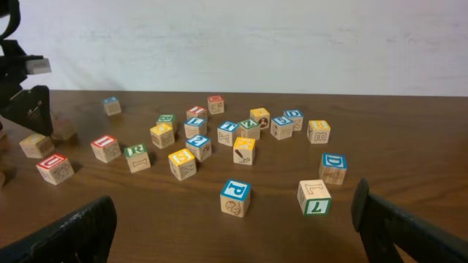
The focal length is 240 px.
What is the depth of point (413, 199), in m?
0.311
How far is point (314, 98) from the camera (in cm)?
58.1
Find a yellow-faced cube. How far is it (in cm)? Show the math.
Pixel: (183, 164)
Endpoints: (178, 151), (188, 176)
Apparent size = sqrt((188 - 178)^2 + (176 - 151)^2) = 27 px
Physical size: about 4.0 cm
Distance = focal length * physical size / apparent size = 240 * 4.0 / 27 = 35.6 cm
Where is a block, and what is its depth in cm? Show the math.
Pixel: (314, 197)
Endpoints: (314, 180), (314, 215)
Apparent size = 215 - 180 = 35 px
Physical size: about 4.2 cm
Distance = focal length * physical size / apparent size = 240 * 4.2 / 35 = 28.8 cm
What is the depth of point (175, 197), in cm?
32.3
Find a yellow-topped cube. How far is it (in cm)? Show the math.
Pixel: (244, 145)
Endpoints: (243, 163), (244, 138)
Apparent size = sqrt((244 - 243)^2 + (163 - 138)^2) = 25 px
Physical size: about 4.0 cm
Distance = focal length * physical size / apparent size = 240 * 4.0 / 25 = 38.4 cm
